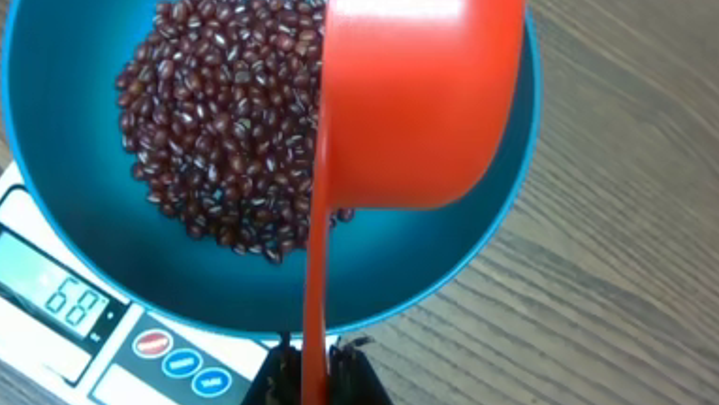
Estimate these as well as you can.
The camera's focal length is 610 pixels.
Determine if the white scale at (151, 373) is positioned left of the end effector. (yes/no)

Yes

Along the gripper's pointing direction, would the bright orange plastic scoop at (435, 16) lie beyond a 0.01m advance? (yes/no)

Yes

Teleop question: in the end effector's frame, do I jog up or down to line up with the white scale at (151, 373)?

Down

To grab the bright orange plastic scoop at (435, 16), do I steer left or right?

Right

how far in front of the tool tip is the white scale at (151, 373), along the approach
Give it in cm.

Around 11.4cm

